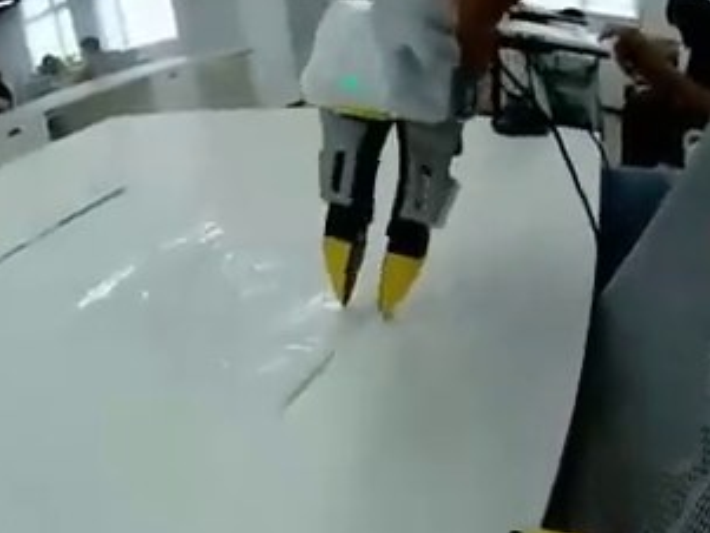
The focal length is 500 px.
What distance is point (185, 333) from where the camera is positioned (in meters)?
0.336

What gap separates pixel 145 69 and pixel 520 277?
368.2 centimetres

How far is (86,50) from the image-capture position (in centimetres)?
481.9

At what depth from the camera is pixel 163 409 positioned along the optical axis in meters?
0.270

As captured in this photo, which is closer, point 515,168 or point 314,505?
point 314,505

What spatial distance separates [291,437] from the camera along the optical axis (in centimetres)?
25.0

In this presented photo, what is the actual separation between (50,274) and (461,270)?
39.1 centimetres

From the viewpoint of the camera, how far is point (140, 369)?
0.303 metres

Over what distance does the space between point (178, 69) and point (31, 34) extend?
421.2 cm

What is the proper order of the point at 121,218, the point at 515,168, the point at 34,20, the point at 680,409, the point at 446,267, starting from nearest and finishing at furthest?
the point at 680,409 < the point at 446,267 < the point at 121,218 < the point at 515,168 < the point at 34,20

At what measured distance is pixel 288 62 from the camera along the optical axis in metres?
4.790

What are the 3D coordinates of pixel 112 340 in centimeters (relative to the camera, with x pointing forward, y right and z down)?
(33.1, -17.6, 5.3)

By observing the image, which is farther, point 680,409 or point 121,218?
point 121,218

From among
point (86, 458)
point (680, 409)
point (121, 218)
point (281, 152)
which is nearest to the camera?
point (680, 409)

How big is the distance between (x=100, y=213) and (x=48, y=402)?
361 mm

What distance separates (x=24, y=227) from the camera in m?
0.571

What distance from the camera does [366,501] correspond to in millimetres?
213

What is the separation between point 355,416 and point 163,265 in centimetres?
25.7

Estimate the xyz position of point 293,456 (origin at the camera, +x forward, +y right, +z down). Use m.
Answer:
(0.238, -0.029, 0.096)

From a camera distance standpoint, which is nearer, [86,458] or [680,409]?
[680,409]

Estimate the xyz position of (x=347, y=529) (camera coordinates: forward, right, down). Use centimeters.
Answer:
(20.0, 0.1, 11.6)

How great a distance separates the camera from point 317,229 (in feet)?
1.537

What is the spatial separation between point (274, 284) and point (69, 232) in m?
0.318
